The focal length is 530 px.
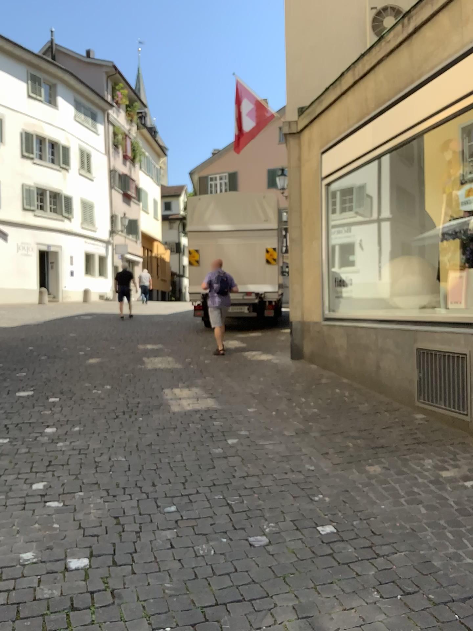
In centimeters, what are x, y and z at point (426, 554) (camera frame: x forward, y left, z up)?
(273, -97, -124)

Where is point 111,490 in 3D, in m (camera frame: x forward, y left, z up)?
(3.44, 0.82, -1.15)

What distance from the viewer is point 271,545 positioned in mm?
2812

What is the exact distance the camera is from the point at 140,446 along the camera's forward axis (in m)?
4.32

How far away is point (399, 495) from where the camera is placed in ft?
11.3

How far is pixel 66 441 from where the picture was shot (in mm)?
4387

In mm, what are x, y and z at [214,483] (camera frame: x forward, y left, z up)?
(3594, 157, -1150)

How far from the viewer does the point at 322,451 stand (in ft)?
13.8

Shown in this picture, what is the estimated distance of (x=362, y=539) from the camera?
9.42 feet

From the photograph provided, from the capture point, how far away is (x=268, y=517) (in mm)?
3113

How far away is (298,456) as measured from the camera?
4113mm

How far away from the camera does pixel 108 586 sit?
2.39 m

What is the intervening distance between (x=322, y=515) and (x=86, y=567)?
138 centimetres

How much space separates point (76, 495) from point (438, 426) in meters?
3.18
